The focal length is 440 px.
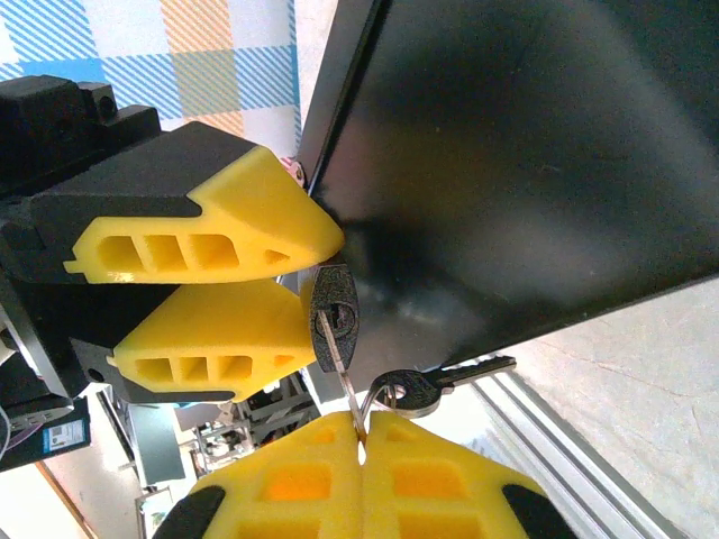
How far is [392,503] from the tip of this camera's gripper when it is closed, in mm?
34

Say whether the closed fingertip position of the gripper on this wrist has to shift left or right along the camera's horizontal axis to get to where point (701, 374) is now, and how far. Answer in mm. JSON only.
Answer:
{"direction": "right", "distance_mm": 176}

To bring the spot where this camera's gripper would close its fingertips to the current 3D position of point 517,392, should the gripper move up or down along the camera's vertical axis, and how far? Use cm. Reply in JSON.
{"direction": "down", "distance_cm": 6.5}

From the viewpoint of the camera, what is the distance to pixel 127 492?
4.159m

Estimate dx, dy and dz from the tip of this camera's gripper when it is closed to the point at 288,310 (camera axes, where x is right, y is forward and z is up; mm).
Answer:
(-23, 53, 22)

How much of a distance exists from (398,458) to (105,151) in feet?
0.413

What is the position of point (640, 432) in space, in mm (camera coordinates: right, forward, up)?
(174, 265, -98)

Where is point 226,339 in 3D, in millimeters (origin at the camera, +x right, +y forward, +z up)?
(-39, 133, -21)

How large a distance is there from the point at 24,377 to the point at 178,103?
1.391 feet

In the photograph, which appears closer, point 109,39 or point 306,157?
point 306,157

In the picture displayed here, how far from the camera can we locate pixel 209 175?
0.109 meters

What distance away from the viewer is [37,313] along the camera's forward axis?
0.124 m

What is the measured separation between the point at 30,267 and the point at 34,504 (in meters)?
4.970

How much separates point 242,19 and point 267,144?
186 mm

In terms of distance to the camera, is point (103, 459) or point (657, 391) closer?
point (657, 391)

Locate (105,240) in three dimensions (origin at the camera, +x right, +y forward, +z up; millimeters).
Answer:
(-61, 108, 7)

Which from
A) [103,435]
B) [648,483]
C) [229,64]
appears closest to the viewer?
[648,483]

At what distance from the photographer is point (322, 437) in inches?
3.14

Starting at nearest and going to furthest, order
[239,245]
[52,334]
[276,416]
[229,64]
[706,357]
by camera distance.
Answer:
[239,245] < [52,334] < [706,357] < [229,64] < [276,416]

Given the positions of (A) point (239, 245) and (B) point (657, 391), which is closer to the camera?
(A) point (239, 245)

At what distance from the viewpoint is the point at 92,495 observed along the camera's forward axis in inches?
161.18

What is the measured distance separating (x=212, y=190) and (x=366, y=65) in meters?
0.045

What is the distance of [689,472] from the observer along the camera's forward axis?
24.3cm

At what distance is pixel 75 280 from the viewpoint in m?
0.113

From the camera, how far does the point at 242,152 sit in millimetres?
122

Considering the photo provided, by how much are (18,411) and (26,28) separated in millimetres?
447

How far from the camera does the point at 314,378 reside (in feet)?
0.759
